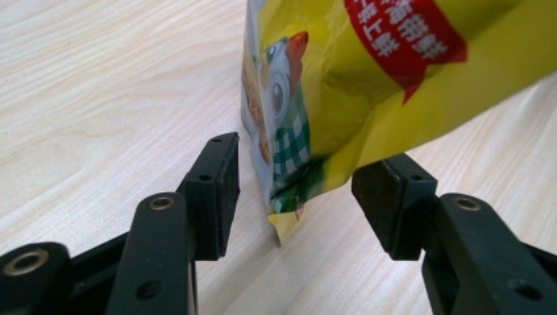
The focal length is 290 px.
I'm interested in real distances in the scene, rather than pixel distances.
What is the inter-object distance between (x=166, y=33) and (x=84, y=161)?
0.353 ft

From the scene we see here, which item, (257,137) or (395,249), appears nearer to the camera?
(395,249)

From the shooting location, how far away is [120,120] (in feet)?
0.54

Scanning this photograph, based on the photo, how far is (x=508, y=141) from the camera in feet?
0.66

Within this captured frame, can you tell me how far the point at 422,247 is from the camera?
81 millimetres

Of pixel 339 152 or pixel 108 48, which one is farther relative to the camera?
pixel 108 48

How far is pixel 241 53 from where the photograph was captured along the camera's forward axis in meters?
0.20

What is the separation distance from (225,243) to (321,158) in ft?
0.13

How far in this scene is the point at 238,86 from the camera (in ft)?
0.62

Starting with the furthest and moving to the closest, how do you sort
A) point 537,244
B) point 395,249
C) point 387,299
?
point 537,244
point 387,299
point 395,249

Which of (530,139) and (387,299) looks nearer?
(387,299)

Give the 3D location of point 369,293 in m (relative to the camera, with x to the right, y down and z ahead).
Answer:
(0.045, 0.067, 0.140)

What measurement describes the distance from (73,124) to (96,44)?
6.5 cm

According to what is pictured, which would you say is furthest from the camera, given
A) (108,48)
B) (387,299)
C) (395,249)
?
(108,48)

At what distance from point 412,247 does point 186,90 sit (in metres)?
0.15

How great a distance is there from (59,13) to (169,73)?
0.308 ft

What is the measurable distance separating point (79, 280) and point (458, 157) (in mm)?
208

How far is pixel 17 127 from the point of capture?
6.05 inches

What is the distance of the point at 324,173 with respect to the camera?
72 mm

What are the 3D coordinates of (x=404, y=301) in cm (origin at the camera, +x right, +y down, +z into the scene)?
(6.2, 7.1, 14.0)

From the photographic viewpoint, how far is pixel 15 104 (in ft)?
0.52

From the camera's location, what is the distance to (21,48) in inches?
7.04

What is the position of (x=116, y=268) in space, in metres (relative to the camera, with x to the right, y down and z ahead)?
(-0.038, 0.026, 0.067)
